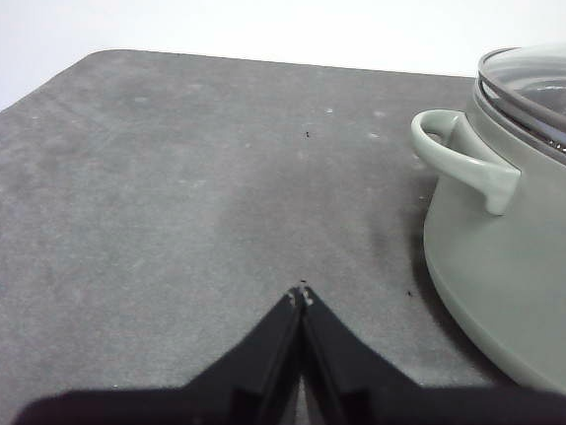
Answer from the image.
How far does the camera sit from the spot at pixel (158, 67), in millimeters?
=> around 681 millimeters
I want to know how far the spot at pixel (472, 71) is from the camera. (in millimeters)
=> around 726 millimeters
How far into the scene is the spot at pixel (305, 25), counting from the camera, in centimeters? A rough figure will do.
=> around 70 centimeters
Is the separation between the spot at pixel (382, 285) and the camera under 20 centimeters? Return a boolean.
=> false
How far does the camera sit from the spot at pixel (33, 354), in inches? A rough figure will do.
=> around 10 inches
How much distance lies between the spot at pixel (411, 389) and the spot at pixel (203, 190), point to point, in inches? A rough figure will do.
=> around 14 inches
